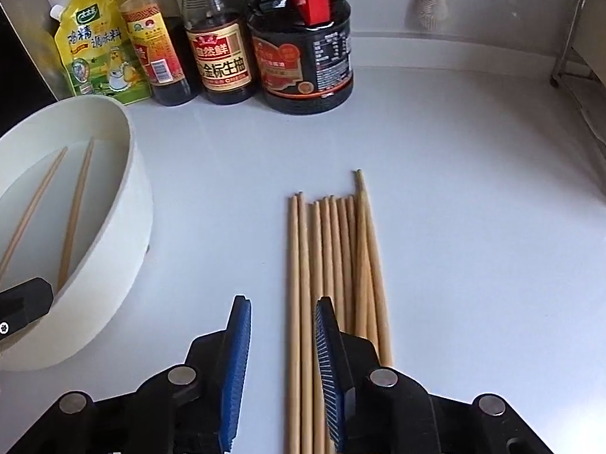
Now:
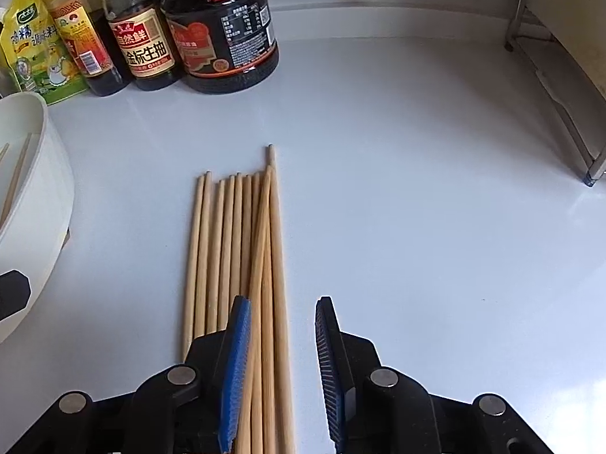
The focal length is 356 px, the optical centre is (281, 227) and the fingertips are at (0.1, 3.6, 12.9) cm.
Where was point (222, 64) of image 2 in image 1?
[307, 87]
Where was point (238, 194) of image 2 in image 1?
[334, 217]
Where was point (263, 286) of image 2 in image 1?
[368, 308]
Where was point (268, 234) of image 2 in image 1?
[368, 259]
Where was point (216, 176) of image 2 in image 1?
[309, 197]
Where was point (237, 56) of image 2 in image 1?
[322, 80]
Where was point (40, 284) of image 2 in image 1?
[118, 299]
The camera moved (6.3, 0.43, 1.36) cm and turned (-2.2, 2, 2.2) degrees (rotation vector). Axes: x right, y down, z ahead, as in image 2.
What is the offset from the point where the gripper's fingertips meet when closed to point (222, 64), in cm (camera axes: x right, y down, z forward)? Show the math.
Match in image 1: (307, 87)
Lens distortion: too large to triangulate
Estimated depth: about 30.5 cm
Right of the camera: about -5.6 cm
Down from the camera: about -15.3 cm
Offset = (right, down, depth) - fingertips = (-5.6, -15.3, 30.5) - (0.1, 3.6, 12.9) = (-5.7, -18.9, 17.6) cm
Between the fingers? no
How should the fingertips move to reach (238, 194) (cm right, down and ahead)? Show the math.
Match in image 1: (334, 217)
Lens distortion: small
With the camera's turn undone = (334, 217) rotated by (2.2, -2, -2.2) degrees = (321, 202)
Shift in x = 321 - 238 = 83 px
Pixels from centre = 321 - 281 = 40 px
Depth = (focal length * move right - pixels from centre * move ahead) / shift = (356 * 6.3 - 40 * 1.36) / 83 = (2242.8 - 54.4) / 83 = 2188.4 / 83 = 26.4 cm
Right of the camera = (x - centre x) * depth / focal length = (238 - 281) * 26.4 / 356 = -3.2 cm
Down from the camera = (y - centre y) * depth / focal length = (194 - 227) * 26.4 / 356 = -2.4 cm
Offset = (right, down, depth) - fingertips = (-3.2, -2.4, 26.4) - (0.1, 3.6, 12.9) = (-3.3, -6.0, 13.5) cm
Between the fingers? no
